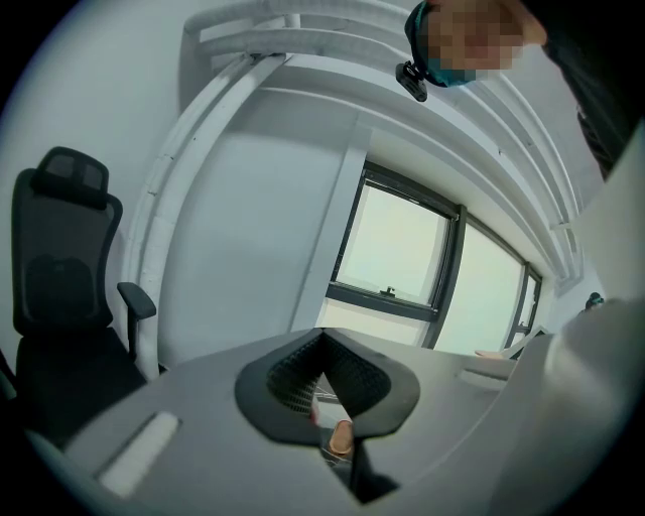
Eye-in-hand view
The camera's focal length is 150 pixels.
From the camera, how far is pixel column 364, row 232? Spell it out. Forty inches.
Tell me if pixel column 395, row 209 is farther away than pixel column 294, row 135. Yes.
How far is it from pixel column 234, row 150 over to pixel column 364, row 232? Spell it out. Thirty-six inches.
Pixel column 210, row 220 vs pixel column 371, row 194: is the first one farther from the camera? No.
